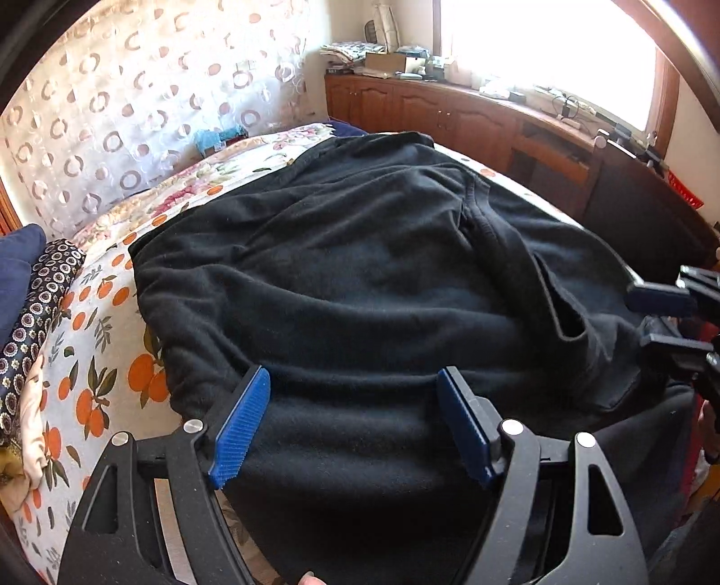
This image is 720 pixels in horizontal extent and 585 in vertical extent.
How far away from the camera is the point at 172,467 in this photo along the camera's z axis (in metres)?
0.05

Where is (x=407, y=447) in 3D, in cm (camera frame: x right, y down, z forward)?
(2.1, 5.6, 9.5)

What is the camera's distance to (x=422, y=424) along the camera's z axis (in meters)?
0.10

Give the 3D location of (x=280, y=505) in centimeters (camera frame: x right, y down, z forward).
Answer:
(-2.8, 7.8, 8.3)

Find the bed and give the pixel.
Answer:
[103, 324]

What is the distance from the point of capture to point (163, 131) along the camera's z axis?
1.18 m

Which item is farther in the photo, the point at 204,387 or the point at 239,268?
the point at 239,268

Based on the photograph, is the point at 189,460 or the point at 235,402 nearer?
the point at 189,460

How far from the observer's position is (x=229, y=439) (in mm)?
69

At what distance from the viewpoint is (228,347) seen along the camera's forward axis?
12.0 cm

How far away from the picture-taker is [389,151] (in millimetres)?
268

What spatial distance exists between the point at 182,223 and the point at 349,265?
132mm

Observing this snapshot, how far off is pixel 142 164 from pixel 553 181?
2263mm

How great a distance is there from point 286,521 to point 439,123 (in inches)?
61.00

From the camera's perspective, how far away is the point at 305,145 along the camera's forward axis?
100.8 centimetres

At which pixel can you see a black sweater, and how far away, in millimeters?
[369,278], 150 millimeters

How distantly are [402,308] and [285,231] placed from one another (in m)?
0.09

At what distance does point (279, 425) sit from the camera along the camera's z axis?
0.10 m

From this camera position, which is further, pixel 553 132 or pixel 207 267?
pixel 553 132
